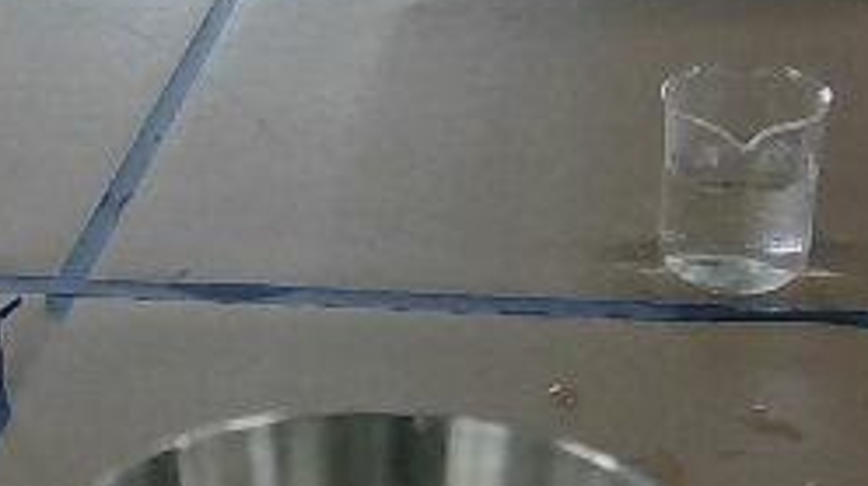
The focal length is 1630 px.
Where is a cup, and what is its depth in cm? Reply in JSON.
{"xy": [743, 194], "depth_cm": 49.5}
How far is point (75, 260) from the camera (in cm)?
55.7
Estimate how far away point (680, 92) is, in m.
0.51
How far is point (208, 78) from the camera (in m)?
0.68
